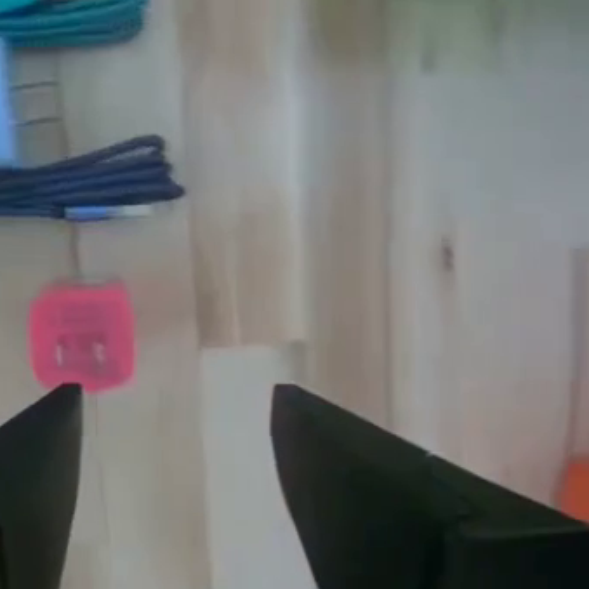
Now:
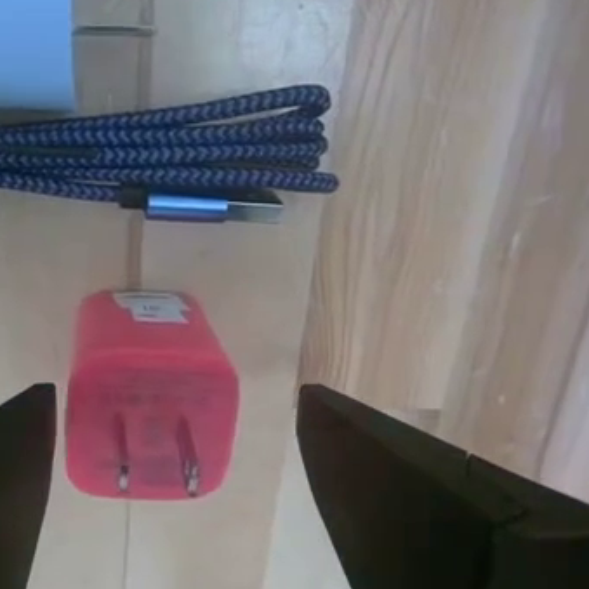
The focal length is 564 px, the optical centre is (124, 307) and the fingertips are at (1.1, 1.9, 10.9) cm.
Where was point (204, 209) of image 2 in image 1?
[100, 212]
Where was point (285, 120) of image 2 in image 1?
[141, 156]
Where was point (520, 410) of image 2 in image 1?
[362, 332]
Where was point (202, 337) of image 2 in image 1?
[111, 286]
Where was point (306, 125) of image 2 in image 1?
[154, 157]
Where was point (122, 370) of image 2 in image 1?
[60, 305]
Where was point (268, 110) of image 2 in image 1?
[130, 151]
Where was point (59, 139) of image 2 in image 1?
[13, 183]
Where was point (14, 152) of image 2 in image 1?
out of view
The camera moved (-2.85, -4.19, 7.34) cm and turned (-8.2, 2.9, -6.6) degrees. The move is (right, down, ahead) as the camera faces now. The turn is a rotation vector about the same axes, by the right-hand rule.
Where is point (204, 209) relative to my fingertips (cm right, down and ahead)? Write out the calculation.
In image 1: (100, 212)
Lens distortion: small
Without the rotation = (100, 212) rotated by (8.2, -2.9, 6.6) degrees = (86, 122)
Parallax in x = 86 − 204 = -118 px
Pixels from centre = 86 − 124 = -38 px
Depth = (focal length × move right − pixels from centre × move ahead) ÷ parallax = (564 × (-2.85) − (-38) × 7.34) ÷ (-118) = (-1607.4 − (-278.92)) ÷ (-118) = -1328.48 ÷ (-118) = 11.3 cm
Right of the camera = (x − centre x) × depth ÷ focal length = (204 − 124) × 11.3 ÷ 564 = 1.6 cm
Down from the camera = (y − centre y) × depth ÷ focal length = (209 − 307) × 11.3 ÷ 564 = -2.0 cm
From the fingertips = (right, down, depth) − fingertips = (1.6, -2.0, 11.3) − (1.1, 1.9, 10.9) = (0.5, -3.9, 0.4) cm
Between the fingers? no
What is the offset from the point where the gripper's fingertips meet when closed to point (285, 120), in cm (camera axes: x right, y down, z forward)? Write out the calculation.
In image 1: (141, 156)
Lens distortion: small
Without the rotation = (141, 156) rotated by (8.2, -2.9, 6.6) degrees = (136, 67)
Parallax in x = 136 − 285 = -149 px
Pixels from centre = 136 − 124 = 12 px
Depth = (focal length × move right − pixels from centre × move ahead) ÷ parallax = (564 × (-2.85) − 12 × 7.34) ÷ (-149) = (-1607.4 − 88.08) ÷ (-149) = -1695.48 ÷ (-149) = 11.4 cm
Right of the camera = (x − centre x) × depth ÷ focal length = (285 − 124) × 11.4 ÷ 564 = 3.3 cm
Down from the camera = (y − centre y) × depth ÷ focal length = (120 − 307) × 11.4 ÷ 564 = -3.8 cm
From the fingertips = (right, down, depth) − fingertips = (3.3, -3.8, 11.4) − (1.1, 1.9, 10.9) = (2.2, -5.7, 0.5) cm
Between the fingers? no
